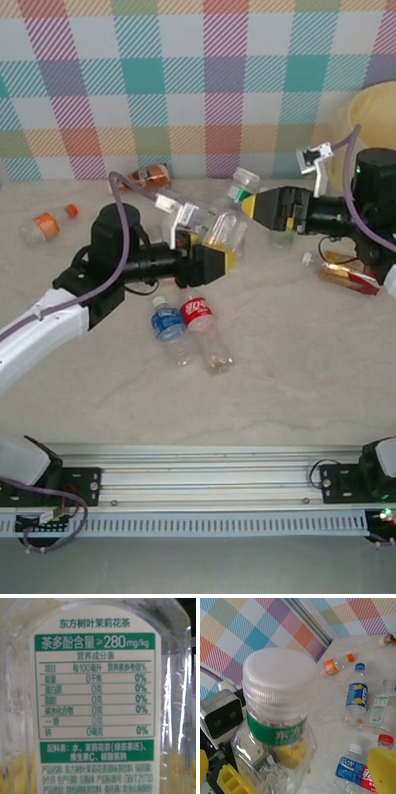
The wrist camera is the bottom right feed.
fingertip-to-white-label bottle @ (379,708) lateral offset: 23.0cm right.
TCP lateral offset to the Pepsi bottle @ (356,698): 20.3cm right.
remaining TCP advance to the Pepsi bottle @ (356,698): 34.1cm.
